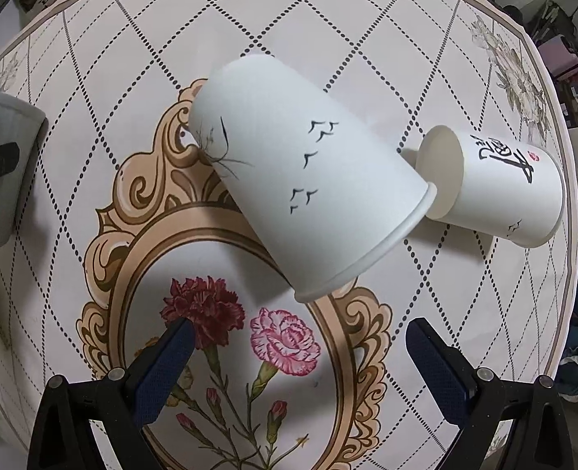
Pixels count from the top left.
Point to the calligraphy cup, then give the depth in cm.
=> (504,190), 9 cm
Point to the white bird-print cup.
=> (302,190)
